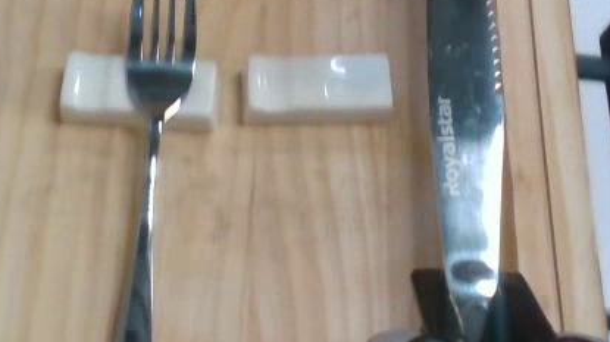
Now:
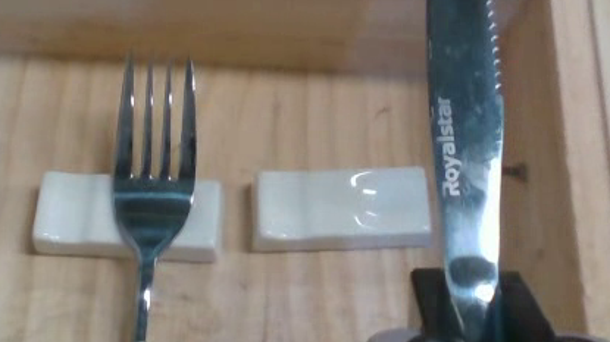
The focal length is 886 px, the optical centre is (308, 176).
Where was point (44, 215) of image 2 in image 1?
[69, 87]
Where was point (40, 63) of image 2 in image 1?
out of view
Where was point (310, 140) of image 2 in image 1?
[293, 37]
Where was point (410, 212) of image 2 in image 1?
[376, 90]
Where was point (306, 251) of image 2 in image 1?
[288, 124]
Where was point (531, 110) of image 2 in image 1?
out of view
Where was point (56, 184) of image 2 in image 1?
[78, 63]
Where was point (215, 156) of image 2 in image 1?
[212, 48]
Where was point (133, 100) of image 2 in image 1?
out of view
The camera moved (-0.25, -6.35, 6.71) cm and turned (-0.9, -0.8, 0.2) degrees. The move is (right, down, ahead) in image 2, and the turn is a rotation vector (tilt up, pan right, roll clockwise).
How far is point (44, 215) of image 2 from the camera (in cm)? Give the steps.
In image 1: (69, 87)
Lens distortion: small
With the camera's turn undone = (69, 87) rotated by (0.9, 0.8, -0.2) degrees = (81, 74)
Disparity in y = 74 - 215 = -141 px
Pixels from centre = 74 - 176 = -102 px
Depth = (focal length * move down - pixels from centre * move ahead) / disparity = (886 * (-6.35) - (-102) * 6.71) / (-141) = (-5626.1 - (-684.42)) / (-141) = -4941.68 / (-141) = 35.0 cm
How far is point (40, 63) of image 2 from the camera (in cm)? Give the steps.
In image 1: out of view, so can't triangulate
Depth by eye ~ 39.5 cm
